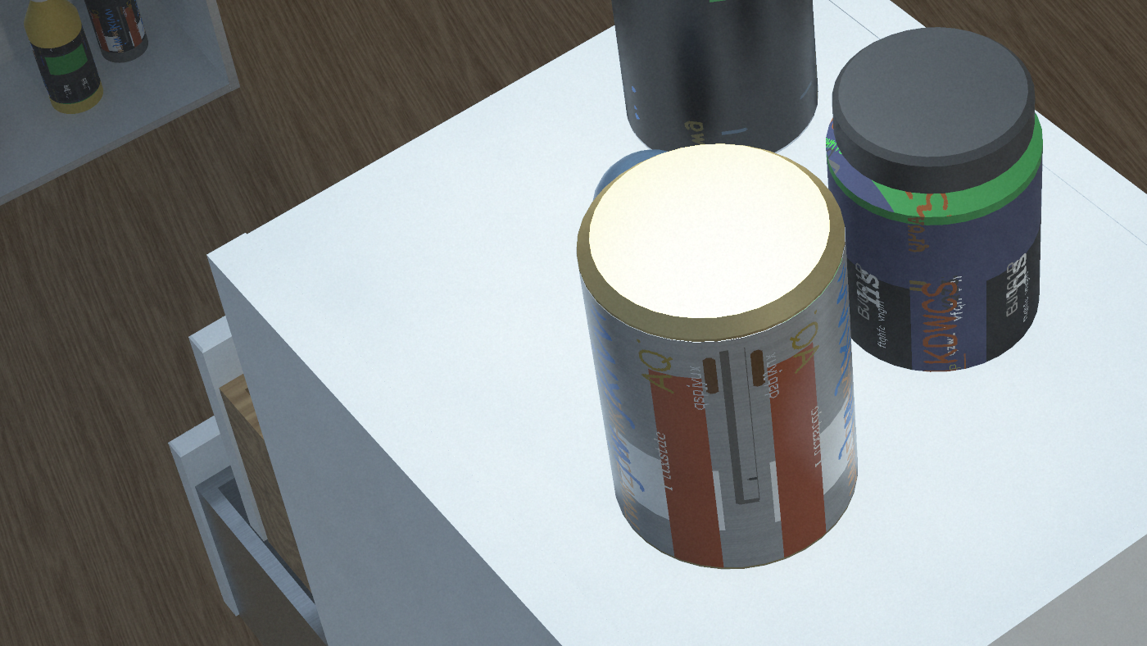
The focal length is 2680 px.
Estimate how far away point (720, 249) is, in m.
0.729
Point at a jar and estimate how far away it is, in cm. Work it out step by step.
Location: (938, 197)
Opposite edges: (934, 27), (934, 371)
Size in the image = 371 − 27 = 344 px
Physical size ≈ 10.6 cm
Depth = focal length × physical size ÷ size in the image = 2680 × 10.6 ÷ 344 = 82.6 cm
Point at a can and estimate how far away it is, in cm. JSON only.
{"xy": [723, 352], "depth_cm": 71.7}
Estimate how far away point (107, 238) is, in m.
2.814
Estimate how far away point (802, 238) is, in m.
0.728
